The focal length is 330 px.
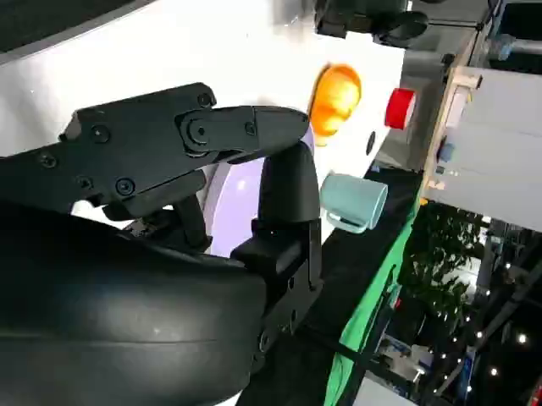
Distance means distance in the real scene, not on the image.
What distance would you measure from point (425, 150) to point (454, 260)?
222.8 cm

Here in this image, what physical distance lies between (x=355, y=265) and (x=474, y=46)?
6.204 ft

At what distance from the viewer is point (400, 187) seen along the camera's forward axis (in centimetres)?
115.1

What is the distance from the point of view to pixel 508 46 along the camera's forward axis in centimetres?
207.1

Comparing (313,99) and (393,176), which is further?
(393,176)

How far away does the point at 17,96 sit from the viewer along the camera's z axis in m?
0.15

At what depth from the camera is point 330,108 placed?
0.41 metres

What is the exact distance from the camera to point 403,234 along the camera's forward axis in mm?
1122

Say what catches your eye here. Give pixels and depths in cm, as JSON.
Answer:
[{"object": "plate", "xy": [238, 194], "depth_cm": 33.8}, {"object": "mug", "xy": [351, 204], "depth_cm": 52.9}]

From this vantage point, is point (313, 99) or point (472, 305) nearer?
point (313, 99)

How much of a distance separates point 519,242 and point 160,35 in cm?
504.2

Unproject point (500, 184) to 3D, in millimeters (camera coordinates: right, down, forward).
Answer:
(1541, -141, 2208)

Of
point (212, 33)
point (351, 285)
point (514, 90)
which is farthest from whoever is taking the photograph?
point (514, 90)

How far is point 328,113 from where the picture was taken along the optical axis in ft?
1.34

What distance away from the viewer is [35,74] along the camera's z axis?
14.9 centimetres

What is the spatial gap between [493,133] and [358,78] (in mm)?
2059

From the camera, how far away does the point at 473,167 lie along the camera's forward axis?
7.290 ft

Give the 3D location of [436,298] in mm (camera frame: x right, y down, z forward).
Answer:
(1919, 1078, 3833)
